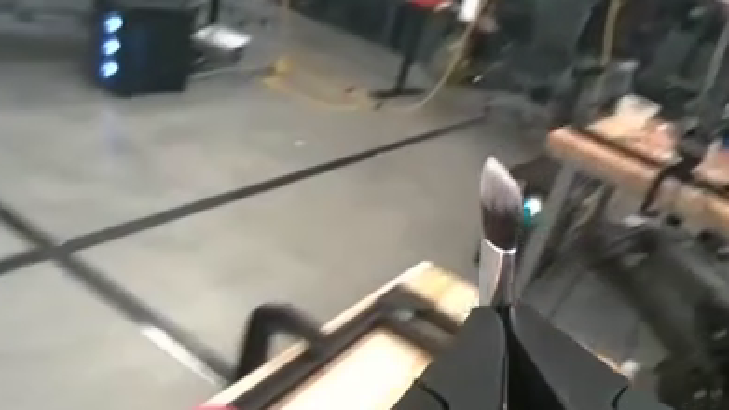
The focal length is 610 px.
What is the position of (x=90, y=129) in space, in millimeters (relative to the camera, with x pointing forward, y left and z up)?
(2875, 1193, 331)

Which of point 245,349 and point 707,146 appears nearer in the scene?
point 245,349

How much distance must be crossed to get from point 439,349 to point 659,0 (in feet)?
13.107

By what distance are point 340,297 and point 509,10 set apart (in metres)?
2.917

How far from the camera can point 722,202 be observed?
161.6 cm

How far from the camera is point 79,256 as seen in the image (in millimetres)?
2027

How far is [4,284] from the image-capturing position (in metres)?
1.822

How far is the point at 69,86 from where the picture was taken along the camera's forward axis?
3240 millimetres

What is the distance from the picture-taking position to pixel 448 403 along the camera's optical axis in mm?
66

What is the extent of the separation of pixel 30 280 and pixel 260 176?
1168mm

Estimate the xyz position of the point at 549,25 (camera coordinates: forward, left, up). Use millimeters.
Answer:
(4114, -1294, 1260)

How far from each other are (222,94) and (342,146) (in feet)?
2.668

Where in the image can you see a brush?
(500, 217)

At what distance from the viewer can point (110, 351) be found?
5.520ft

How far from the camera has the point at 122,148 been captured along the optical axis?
9.146ft

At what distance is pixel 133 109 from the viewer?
10.463 feet

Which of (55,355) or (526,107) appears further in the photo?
(526,107)
